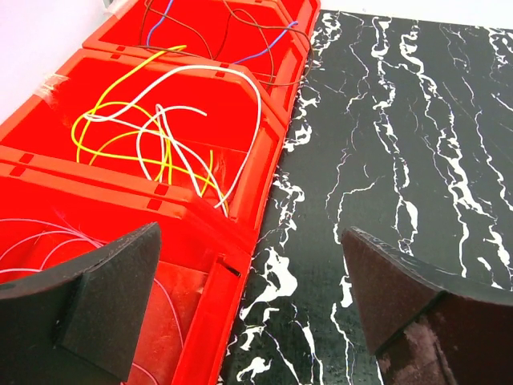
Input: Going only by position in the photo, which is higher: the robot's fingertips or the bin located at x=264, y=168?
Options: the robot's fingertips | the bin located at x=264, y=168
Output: the bin located at x=264, y=168
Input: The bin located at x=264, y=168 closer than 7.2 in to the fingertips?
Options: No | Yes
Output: Yes
